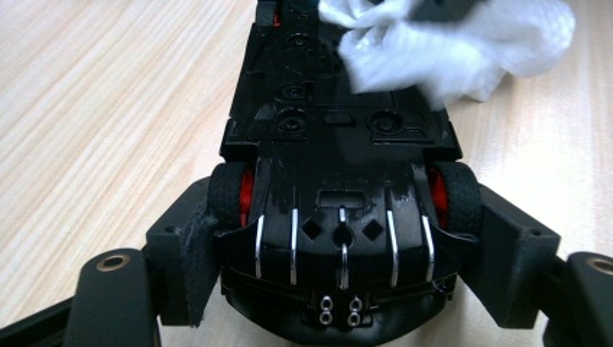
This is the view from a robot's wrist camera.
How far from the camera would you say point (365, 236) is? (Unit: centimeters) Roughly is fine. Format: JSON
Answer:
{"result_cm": 7}
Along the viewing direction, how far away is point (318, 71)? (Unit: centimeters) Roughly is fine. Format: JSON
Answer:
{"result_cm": 10}
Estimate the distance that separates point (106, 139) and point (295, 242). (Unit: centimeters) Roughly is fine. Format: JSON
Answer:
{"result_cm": 13}
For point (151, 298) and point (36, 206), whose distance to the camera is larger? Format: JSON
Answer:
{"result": "point (36, 206)"}
